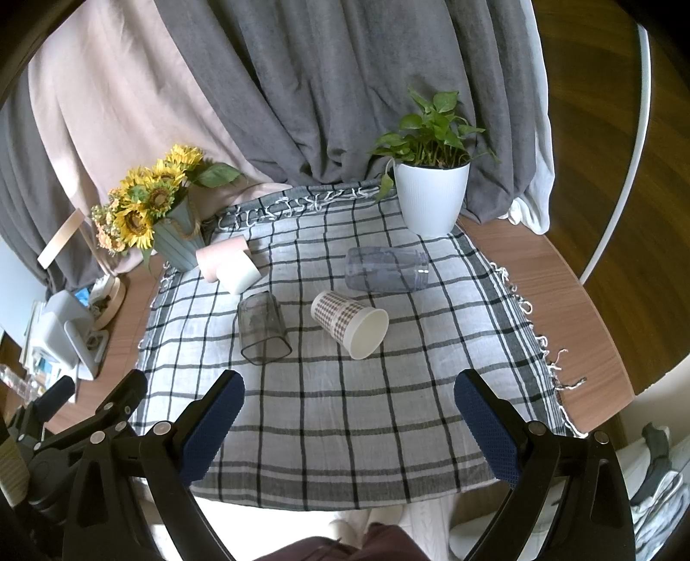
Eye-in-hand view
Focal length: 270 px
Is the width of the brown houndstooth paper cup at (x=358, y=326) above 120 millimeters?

no

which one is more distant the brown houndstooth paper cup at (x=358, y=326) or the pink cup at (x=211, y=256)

the pink cup

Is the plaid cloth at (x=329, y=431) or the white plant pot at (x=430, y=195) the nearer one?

the plaid cloth

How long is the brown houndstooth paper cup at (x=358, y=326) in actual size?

10.5 centimeters

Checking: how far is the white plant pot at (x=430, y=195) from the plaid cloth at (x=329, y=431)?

38.6 centimeters

